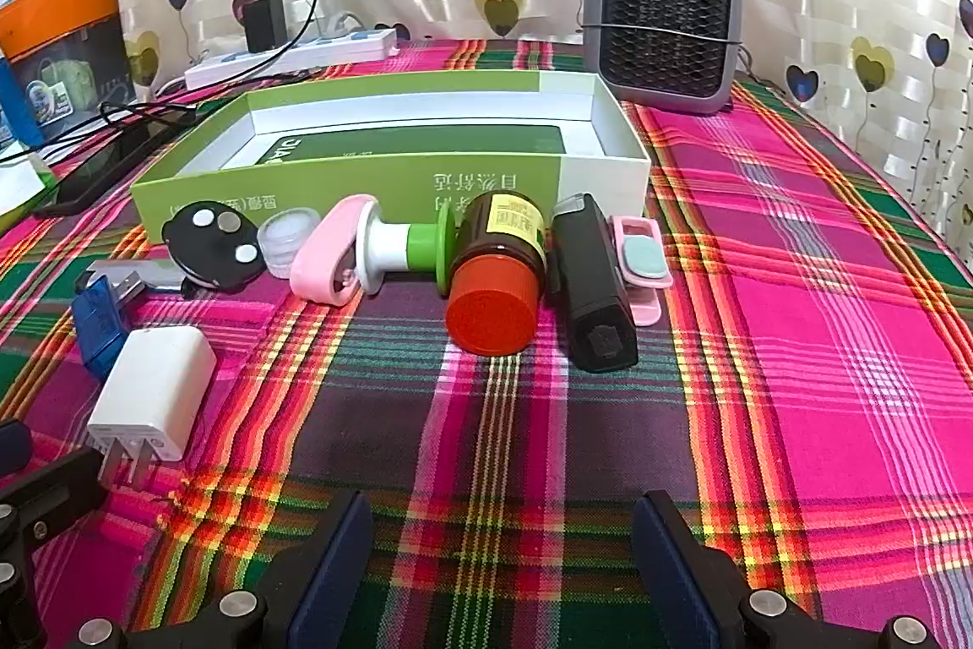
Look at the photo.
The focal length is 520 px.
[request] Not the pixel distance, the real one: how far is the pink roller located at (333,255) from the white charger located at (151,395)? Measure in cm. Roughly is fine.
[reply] 8 cm
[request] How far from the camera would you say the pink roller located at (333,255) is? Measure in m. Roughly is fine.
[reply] 0.17 m
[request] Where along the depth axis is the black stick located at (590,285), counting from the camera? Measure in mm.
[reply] 149 mm
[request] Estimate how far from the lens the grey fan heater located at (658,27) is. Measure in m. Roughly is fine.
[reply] 0.30 m
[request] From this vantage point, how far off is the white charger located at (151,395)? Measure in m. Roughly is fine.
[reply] 0.13 m
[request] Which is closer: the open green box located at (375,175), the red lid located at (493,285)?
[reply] the red lid
